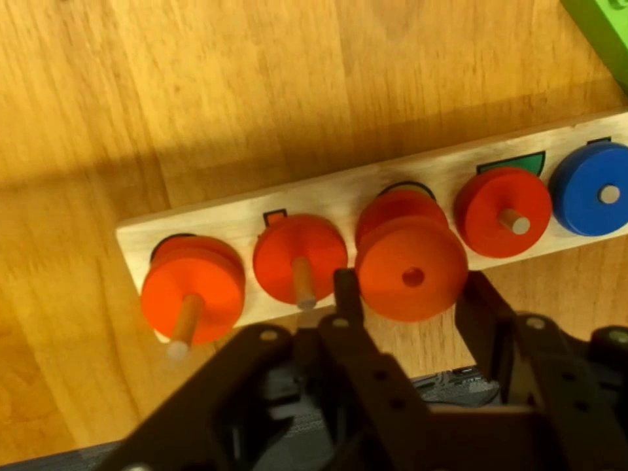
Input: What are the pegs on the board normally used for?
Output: Stacking pieces with holes
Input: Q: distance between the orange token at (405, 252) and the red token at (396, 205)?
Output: My estimate is 2.3 centimeters.
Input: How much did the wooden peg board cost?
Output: I can't tell its price from the photo.
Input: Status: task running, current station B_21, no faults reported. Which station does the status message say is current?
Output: Station B_21
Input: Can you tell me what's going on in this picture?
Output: A black gripper is at a wooden board with pegs holding round red, orange and blue pieces, all on a wooden surface.
